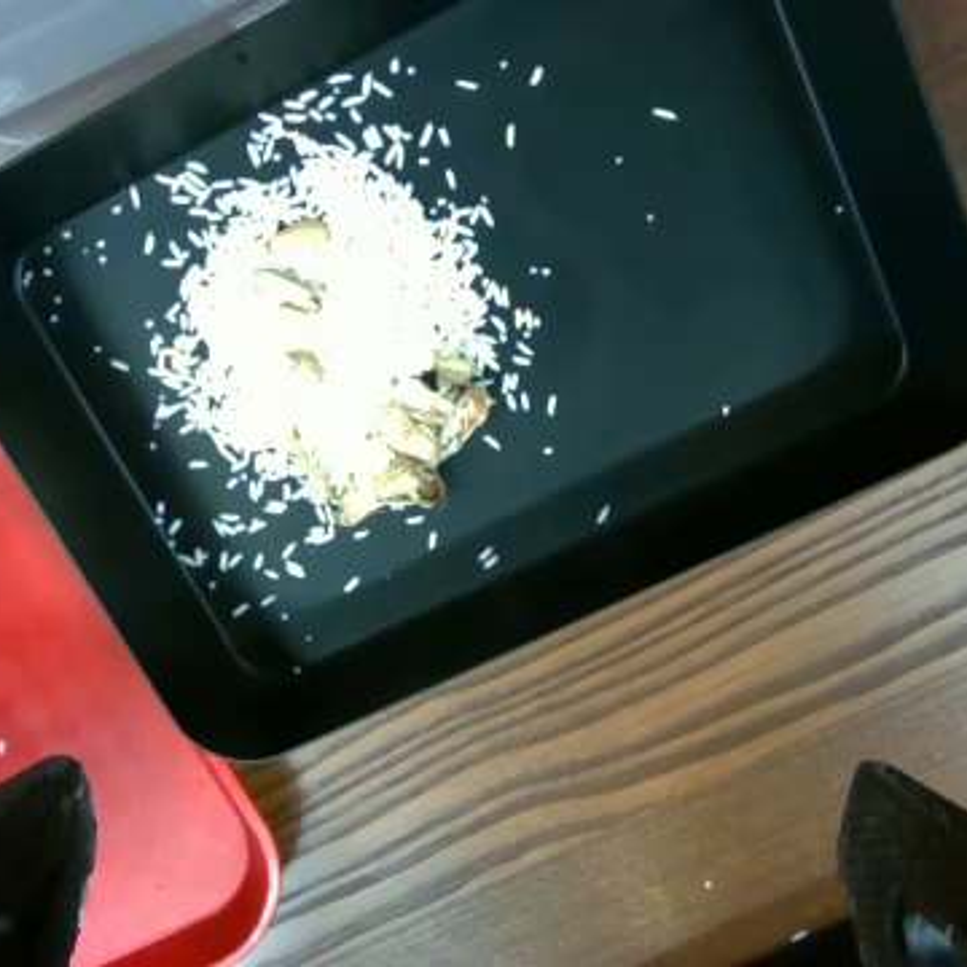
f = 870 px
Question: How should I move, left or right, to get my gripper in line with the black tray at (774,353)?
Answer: right

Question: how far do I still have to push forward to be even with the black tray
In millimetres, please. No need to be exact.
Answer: 198

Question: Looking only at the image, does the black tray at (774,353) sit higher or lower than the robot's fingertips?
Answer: higher

